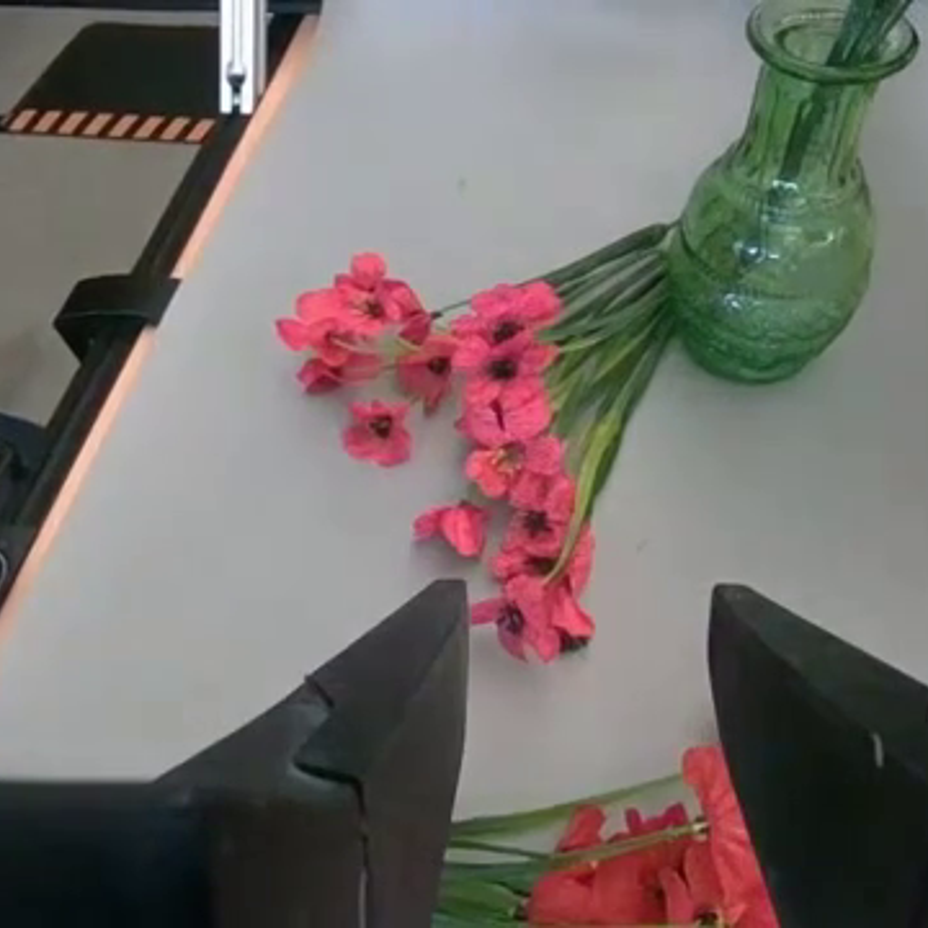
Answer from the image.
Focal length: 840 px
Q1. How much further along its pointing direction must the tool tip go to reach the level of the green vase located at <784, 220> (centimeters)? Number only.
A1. 19.8

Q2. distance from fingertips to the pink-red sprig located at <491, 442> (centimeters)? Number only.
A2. 18.4

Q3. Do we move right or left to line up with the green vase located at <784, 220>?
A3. right

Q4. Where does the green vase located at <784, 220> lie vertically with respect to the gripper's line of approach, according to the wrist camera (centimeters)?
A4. up 3.5

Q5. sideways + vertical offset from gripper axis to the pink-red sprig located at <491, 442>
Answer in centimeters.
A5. left 2.0, then down 3.8

